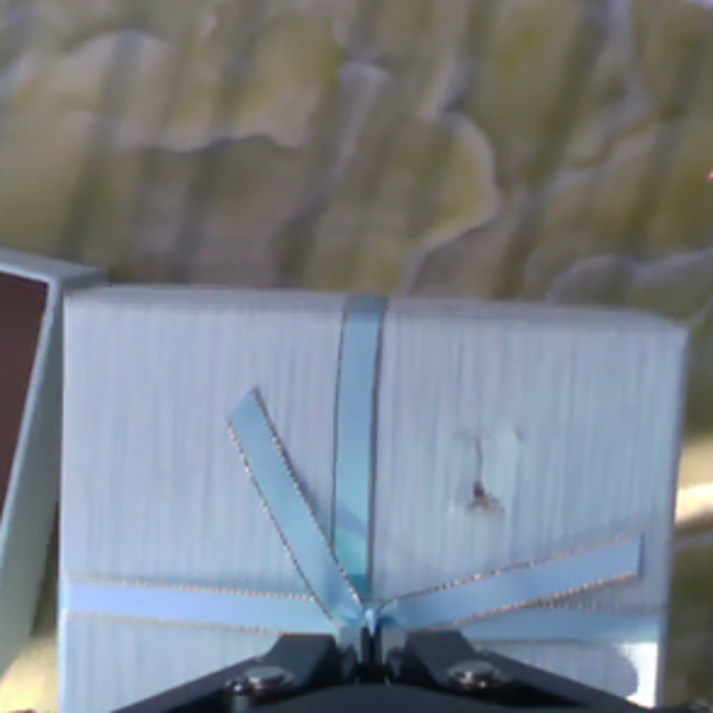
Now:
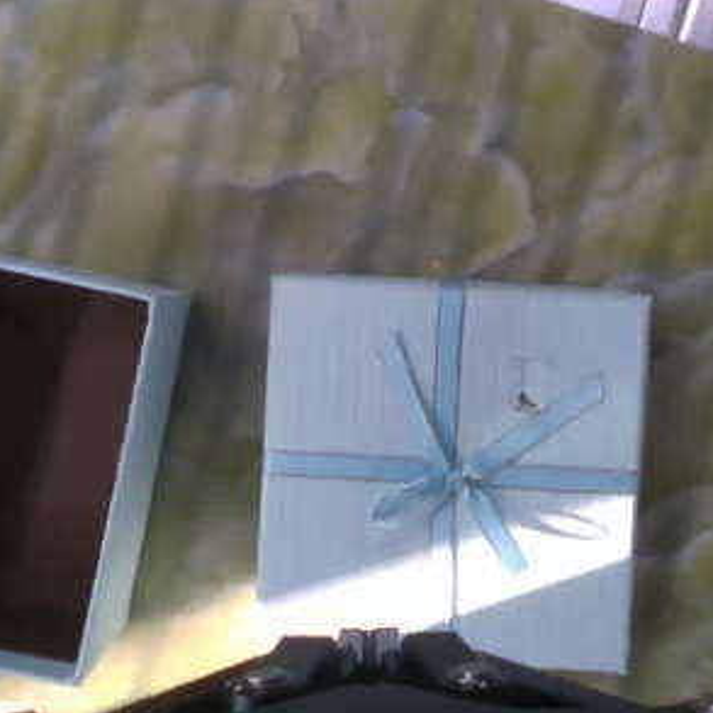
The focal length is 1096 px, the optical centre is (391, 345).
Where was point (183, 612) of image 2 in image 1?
hidden
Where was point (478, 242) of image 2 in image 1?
[434, 216]
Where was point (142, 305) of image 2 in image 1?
[41, 288]
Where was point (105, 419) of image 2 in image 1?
[9, 412]
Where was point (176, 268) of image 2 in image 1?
[89, 241]
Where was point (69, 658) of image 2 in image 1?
out of view
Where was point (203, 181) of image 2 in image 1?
[121, 141]
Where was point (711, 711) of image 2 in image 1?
on the gripper
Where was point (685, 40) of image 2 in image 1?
out of view
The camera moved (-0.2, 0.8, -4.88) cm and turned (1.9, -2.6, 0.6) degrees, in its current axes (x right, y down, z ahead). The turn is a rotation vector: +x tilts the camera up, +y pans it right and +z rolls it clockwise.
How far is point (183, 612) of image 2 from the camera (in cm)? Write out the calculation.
Same point in image 1: hidden, so can't triangulate
Depth ≈ 45.0 cm
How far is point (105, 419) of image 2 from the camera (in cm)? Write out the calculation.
Same point in image 1: (9, 412)
Lens distortion: small
With the camera's turn undone = (9, 412) rotated by (-1.9, 2.6, -0.6) degrees = (64, 451)
Shift in x = 64 - 105 = -41 px
Pixels from centre = 64 - 391 = -327 px
Depth = (focal length · move right - pixels from centre · move ahead) / shift = (1096 · (-0.2) - (-327) · (-4.88)) / (-41) = (-219.2 - 1595.76) / (-41) = -1814.96 / (-41) = 44.3 cm
